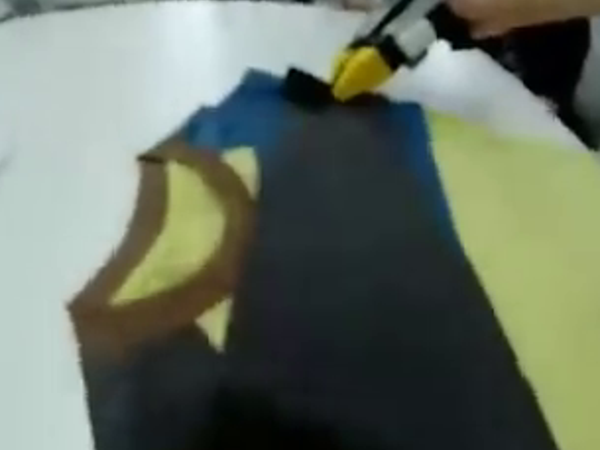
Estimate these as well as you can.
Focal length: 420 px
| viewer distance to the point at 457,79 | 466 millimetres |
| the point at 307,238 z-depth | 198 millimetres |
| range the point at 124,323 to the point at 307,238 | 93 millimetres |
| the point at 514,362 ↔ the point at 459,183 distance | 140 millimetres |
| distance from camera to the point at 124,323 | 145 millimetres |
| depth of the point at 514,362 | 163 millimetres |
| the point at 459,183-the point at 400,443 closer to camera | The point at 400,443 |
| sensor-to-point at 272,132 distance | 269 millimetres |
